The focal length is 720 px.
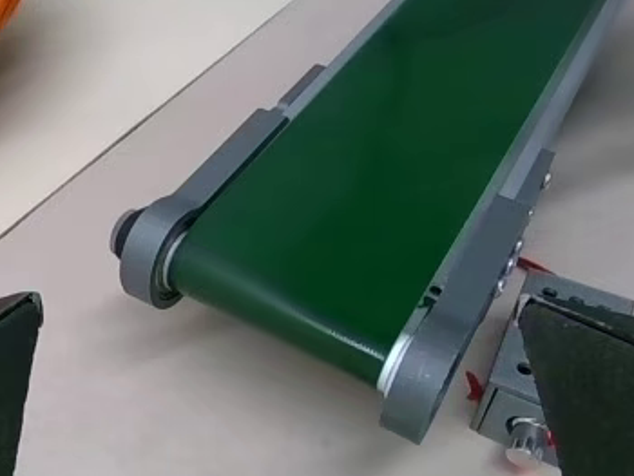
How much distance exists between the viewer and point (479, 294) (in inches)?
8.87

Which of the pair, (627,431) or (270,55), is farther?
(270,55)

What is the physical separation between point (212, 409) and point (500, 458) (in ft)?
0.338

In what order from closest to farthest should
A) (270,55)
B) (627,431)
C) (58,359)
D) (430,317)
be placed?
(627,431), (430,317), (58,359), (270,55)

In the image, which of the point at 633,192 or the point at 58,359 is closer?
the point at 58,359

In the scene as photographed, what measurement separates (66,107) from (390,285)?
0.237 metres

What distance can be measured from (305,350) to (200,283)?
41 millimetres

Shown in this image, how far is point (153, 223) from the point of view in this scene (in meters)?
0.238

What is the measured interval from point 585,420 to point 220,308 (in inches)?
6.06

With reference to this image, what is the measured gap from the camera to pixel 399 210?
0.833 ft

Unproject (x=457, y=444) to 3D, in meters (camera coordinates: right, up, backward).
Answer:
(0.049, -0.073, -0.258)

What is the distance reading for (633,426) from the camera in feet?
0.270

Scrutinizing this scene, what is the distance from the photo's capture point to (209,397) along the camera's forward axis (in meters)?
0.264

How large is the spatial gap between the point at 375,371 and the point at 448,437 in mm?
67

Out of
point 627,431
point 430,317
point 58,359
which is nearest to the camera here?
point 627,431

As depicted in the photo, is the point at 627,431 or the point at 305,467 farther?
the point at 305,467

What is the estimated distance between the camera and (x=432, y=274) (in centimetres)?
23.4

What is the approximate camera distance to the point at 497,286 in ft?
0.773

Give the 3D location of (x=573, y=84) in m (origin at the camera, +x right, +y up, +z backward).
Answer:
(0.104, 0.063, -0.312)

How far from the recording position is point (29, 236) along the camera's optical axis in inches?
12.36

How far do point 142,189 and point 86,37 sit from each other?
14.7 centimetres

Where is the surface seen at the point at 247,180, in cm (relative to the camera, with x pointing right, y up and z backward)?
(-2.6, 2.1, -26.0)

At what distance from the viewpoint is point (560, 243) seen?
0.335m
